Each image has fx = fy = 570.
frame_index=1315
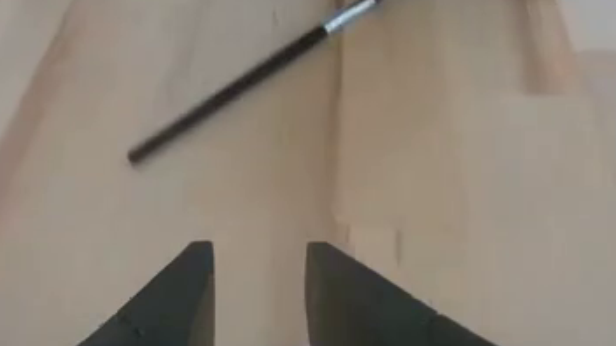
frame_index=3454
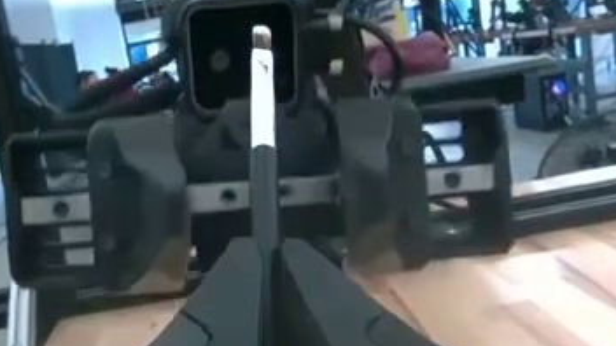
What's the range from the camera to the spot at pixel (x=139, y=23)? Around 4830 millimeters.
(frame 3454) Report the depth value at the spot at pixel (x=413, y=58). That's 1018 millimeters.
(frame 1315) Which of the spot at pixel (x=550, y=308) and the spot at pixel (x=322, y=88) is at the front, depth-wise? That would be the spot at pixel (x=550, y=308).
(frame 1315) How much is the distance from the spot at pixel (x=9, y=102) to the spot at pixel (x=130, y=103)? I get 57 millimeters.
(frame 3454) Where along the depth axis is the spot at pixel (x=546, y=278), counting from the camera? 526 millimeters.
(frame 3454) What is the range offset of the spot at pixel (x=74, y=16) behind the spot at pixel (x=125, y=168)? Close to 4589 millimeters.
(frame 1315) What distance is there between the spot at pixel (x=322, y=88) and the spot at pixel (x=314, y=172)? They're about 44 millimeters apart.
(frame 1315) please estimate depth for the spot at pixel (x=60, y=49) The spot at pixel (x=60, y=49) sits about 256 millimeters away.
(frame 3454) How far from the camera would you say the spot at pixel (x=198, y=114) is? About 213 millimeters.
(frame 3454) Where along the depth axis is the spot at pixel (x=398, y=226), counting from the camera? I'd say 187 millimeters.
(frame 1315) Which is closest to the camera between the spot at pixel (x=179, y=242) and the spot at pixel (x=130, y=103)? That would be the spot at pixel (x=179, y=242).
